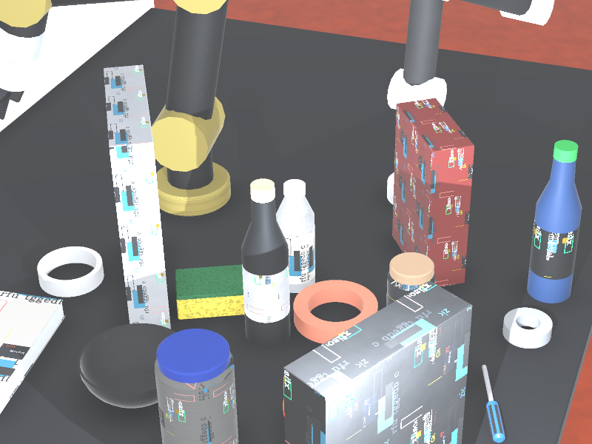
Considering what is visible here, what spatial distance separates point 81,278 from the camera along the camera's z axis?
1671mm

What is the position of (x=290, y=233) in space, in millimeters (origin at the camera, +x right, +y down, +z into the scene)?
(-8, 16, 1621)

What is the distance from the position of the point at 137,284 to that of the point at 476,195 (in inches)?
23.68

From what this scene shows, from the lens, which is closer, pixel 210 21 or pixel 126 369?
pixel 126 369

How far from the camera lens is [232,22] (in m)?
2.46

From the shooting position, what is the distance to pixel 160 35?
2.41 metres

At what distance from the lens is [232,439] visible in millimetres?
1387

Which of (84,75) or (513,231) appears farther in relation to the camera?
(84,75)

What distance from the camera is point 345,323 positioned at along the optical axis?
1.58 meters

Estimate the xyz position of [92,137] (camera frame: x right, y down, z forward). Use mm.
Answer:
(-350, -146, 2063)

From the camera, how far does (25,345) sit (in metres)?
1.54

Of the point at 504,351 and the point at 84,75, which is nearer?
the point at 504,351

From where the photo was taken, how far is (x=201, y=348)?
4.405 feet

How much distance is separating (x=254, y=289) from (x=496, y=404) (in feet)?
1.10

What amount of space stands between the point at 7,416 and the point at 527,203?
858 millimetres

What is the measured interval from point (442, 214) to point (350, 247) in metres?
0.20

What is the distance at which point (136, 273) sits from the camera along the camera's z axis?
1.55 m

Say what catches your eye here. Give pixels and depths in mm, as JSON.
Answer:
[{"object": "jar", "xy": [196, 388], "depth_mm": 1314}, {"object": "box", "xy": [136, 194], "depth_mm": 1483}]
